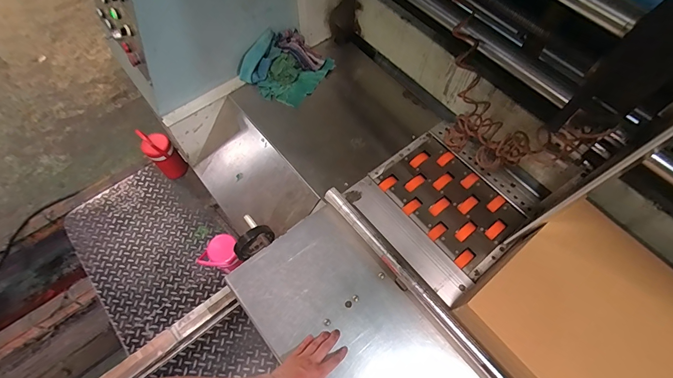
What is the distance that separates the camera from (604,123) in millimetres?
642

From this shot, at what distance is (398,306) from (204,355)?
0.967 meters

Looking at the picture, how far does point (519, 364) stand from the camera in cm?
72.6

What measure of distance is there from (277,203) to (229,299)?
318mm

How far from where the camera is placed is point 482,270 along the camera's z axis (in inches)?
36.43

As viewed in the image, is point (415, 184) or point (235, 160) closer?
point (415, 184)

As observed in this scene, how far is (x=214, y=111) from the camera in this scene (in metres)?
1.212

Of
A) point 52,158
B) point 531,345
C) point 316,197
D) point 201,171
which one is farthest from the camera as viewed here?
point 52,158

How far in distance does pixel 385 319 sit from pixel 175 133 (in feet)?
2.946

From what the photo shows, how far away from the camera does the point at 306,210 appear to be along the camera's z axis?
3.418 feet

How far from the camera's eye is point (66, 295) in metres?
1.676

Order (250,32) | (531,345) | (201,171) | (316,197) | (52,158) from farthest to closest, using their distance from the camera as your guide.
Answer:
(52,158)
(201,171)
(250,32)
(316,197)
(531,345)

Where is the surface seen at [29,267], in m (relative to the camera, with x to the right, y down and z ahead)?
(-1.636, 0.420, 1.886)

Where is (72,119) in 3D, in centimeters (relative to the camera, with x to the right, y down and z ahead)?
(-168.4, -44.5, 225.9)

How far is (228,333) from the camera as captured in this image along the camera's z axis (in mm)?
1403

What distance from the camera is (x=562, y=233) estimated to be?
2.626 ft

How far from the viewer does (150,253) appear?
1.567 metres

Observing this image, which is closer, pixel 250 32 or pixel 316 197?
pixel 316 197

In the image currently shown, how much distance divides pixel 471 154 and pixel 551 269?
0.420 m

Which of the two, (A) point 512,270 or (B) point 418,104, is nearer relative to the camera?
(A) point 512,270

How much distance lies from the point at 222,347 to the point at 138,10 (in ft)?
3.856

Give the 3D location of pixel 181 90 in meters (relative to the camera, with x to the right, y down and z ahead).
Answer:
(-0.494, -0.315, 1.127)

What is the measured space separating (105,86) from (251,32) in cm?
184.6
